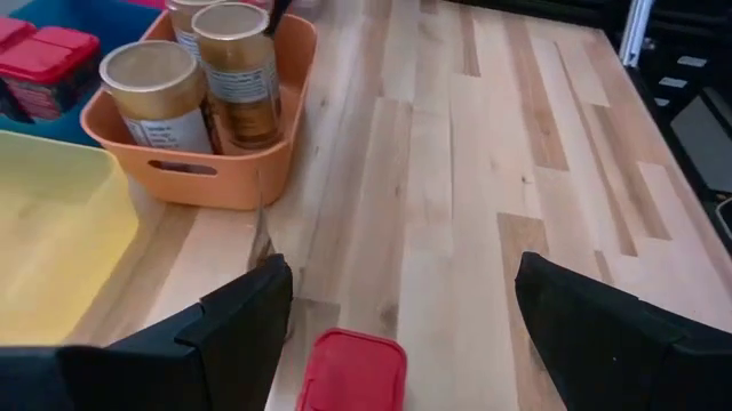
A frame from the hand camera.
Input: you're the gripper. is the red tin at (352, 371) less than 1.7 inches from your fingertips? Return a boolean.
Output: false
